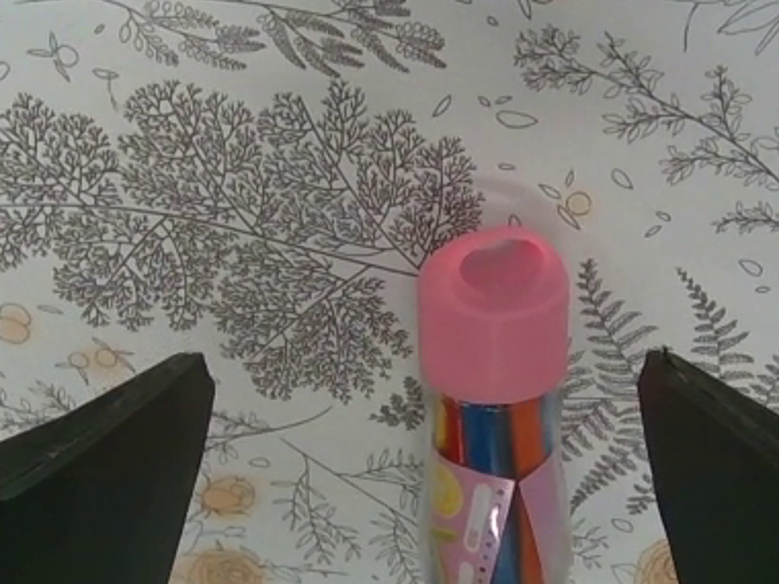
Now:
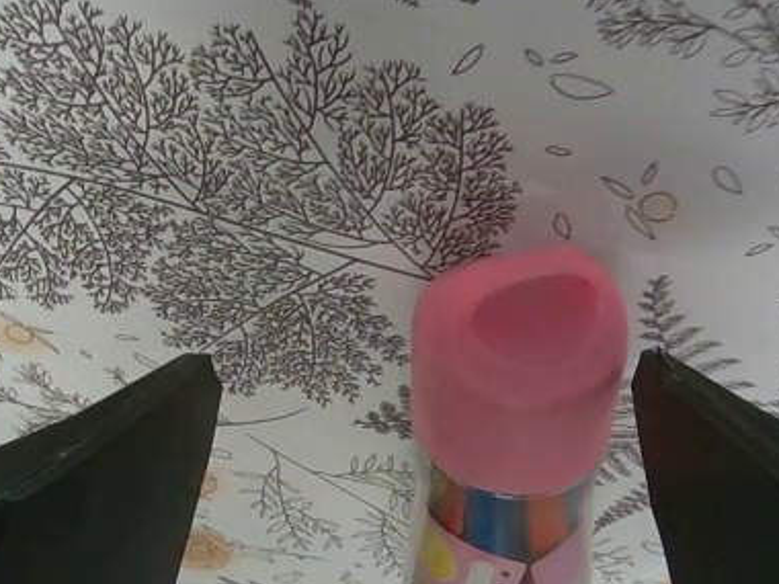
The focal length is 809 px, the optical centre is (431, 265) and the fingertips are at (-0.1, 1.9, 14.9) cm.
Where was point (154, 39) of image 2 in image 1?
[235, 106]
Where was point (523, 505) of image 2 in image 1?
[508, 417]
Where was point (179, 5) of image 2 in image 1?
[253, 81]
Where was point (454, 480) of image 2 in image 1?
[453, 400]
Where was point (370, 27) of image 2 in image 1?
[377, 88]
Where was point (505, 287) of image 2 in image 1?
[480, 254]
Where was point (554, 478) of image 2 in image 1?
[530, 392]
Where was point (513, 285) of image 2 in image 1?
[486, 252]
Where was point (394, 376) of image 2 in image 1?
[401, 368]
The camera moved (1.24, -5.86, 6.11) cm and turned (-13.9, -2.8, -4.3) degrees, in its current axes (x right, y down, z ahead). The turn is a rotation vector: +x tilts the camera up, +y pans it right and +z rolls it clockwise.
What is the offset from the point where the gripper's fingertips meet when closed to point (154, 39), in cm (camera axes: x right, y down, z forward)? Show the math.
Match in image 1: (235, 106)
Lens distortion: small
With the camera's turn undone = (235, 106) rotated by (13.9, 2.8, 4.3) degrees = (283, -124)
Disparity in y = -124 - 39 = -163 px
Pixels from centre = -124 - 265 = -389 px
Depth = (focal length * move down - pixels from centre * move ahead) / disparity = (809 * (-5.86) - (-389) * 6.11) / (-163) = (-4740.74 - (-2376.79)) / (-163) = -2363.95 / (-163) = 14.5 cm
Right of the camera = (x - centre x) * depth / focal length = (154 - 431) * 14.5 / 809 = -5.0 cm
Down from the camera = (y - centre y) * depth / focal length = (39 - 265) * 14.5 / 809 = -4.1 cm
From the fingertips = (right, down, depth) - fingertips = (-5.0, -4.1, 14.5) - (-0.1, 1.9, 14.9) = (-4.9, -6.0, -0.4) cm
If I closed now, would that point be between the fingertips? no
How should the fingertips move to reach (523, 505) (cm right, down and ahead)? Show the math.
Match in image 1: (508, 417)
Lens distortion: small
With the camera's turn undone = (508, 417) rotated by (13.9, 2.8, 4.3) degrees = (542, 226)
Disparity in y = 226 - 505 = -279 px
Pixels from centre = 226 - 265 = -39 px
Depth = (focal length * move down - pixels from centre * move ahead) / disparity = (809 * (-5.86) - (-39) * 6.11) / (-279) = (-4740.74 - (-238.29)) / (-279) = -4502.45 / (-279) = 16.1 cm
Right of the camera = (x - centre x) * depth / focal length = (523 - 431) * 16.1 / 809 = 1.8 cm
Down from the camera = (y - centre y) * depth / focal length = (505 - 265) * 16.1 / 809 = 4.8 cm
From the fingertips = (right, down, depth) - fingertips = (1.8, 4.8, 16.1) - (-0.1, 1.9, 14.9) = (1.9, 2.9, 1.2) cm
If I closed now, would that point be between the fingertips? no
